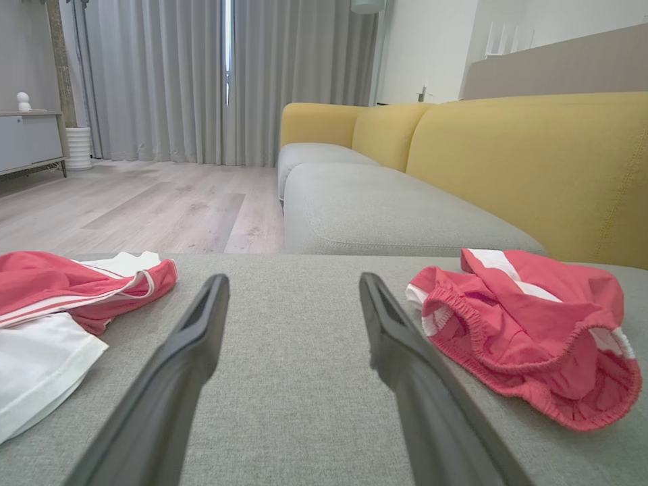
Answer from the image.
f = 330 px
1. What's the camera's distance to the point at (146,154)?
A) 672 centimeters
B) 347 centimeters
B
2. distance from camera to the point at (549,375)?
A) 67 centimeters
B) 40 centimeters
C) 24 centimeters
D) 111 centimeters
C
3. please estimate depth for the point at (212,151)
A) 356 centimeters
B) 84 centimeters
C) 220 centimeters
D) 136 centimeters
A
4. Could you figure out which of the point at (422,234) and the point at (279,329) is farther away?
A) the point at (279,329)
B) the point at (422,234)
B
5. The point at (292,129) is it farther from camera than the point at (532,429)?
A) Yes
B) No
A
